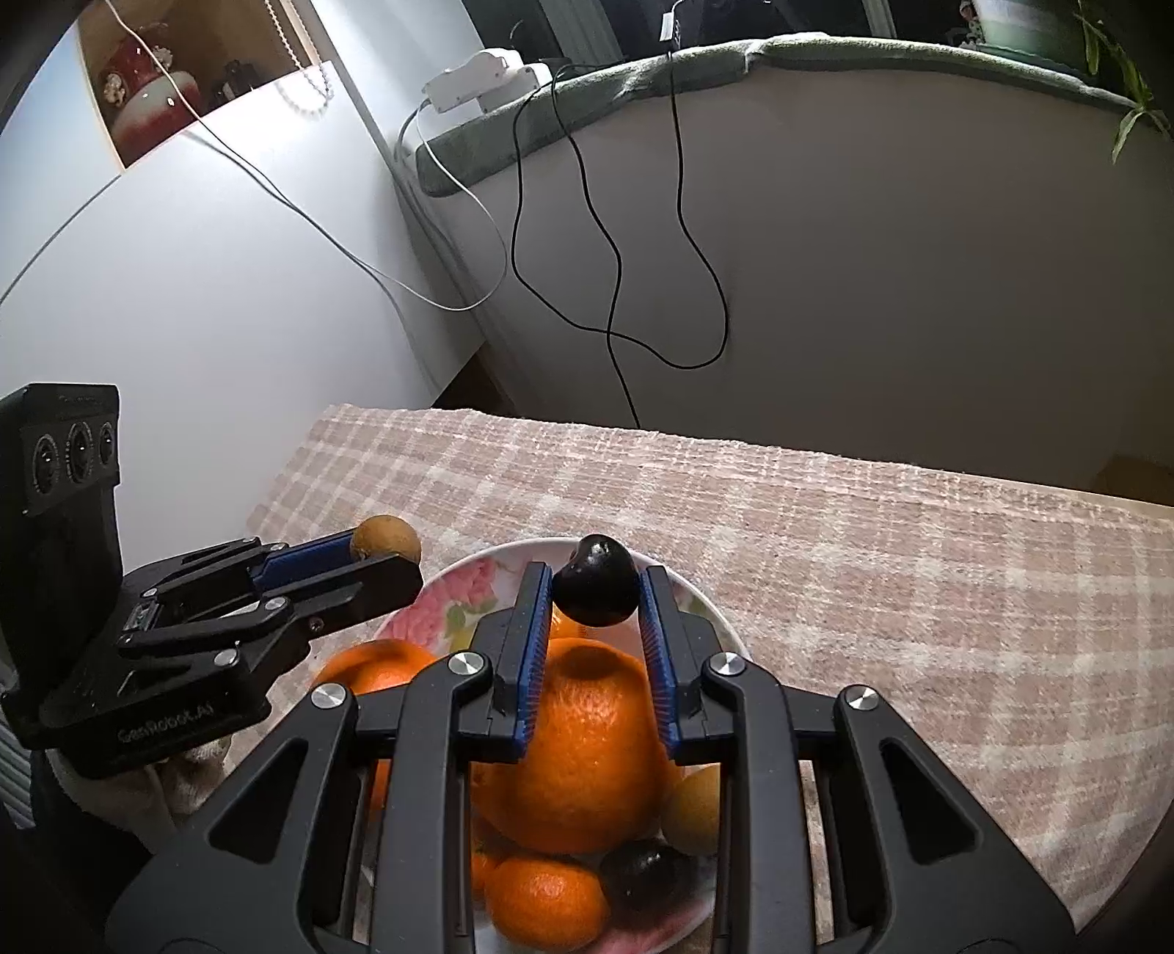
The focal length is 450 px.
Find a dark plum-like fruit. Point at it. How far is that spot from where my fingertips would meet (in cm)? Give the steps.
Where the fingertips would meet: at (593, 588), depth ≈ 12.9 cm
Dark plum-like fruit: at (596, 588), depth ≈ 11.2 cm
Forward = object depth - fingertip depth = 11.2 - 12.9 = -1.7 cm
Right of the fingertips ≈ 0.1 cm
Down from the fingertips ≈ -0.5 cm
Straight-line distance = sqrt(forward^2 + right^2 + down^2) = sqrt((-1.7)^2 + 0.1^2 + (-0.5)^2) = 1.8 cm
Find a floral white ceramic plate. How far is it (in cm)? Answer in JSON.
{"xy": [478, 584], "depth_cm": 19.1}
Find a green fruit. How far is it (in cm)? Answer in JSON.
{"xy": [690, 820], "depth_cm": 8.8}
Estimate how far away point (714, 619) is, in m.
0.140
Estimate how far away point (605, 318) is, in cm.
52.9
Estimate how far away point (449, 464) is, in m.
0.299
